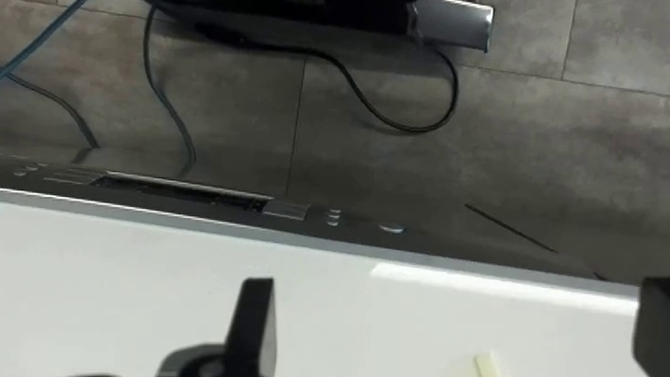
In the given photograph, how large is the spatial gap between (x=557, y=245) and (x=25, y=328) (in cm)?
112.3

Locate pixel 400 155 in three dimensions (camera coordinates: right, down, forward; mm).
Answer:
(129, -64, 1336)

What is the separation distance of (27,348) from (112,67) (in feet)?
3.428

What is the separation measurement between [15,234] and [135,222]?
0.233 feet

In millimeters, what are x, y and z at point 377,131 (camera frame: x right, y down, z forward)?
(83, -111, 1335)

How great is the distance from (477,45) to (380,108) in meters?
0.220

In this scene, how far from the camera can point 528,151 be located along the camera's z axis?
1323 millimetres

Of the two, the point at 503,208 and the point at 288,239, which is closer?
the point at 288,239

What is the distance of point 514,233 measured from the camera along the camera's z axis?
1.334 meters

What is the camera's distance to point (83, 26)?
53.11 inches

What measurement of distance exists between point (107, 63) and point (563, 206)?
94.7cm

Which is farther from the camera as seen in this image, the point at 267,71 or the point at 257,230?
the point at 267,71

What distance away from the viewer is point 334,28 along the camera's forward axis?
1.319 metres

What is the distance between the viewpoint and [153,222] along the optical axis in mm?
394

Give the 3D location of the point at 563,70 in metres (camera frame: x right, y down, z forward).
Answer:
(0.439, -0.226, 1.308)

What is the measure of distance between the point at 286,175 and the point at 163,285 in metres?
0.961

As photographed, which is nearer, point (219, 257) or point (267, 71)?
point (219, 257)

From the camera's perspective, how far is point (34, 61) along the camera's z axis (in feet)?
4.461

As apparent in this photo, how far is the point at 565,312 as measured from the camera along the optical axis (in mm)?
387

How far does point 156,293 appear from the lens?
39.3 cm

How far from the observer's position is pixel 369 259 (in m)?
0.391
